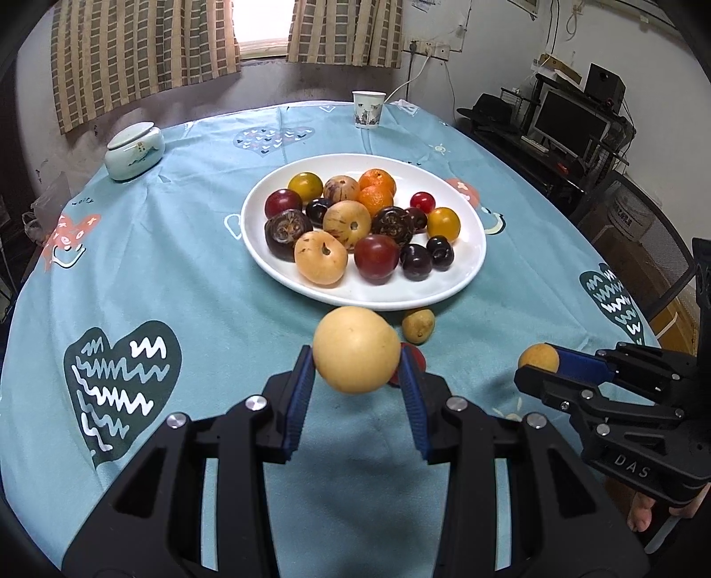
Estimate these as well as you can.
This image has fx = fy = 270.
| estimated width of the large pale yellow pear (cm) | 3.7 |
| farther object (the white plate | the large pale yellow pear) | white plate |
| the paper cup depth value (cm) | 49.6 |
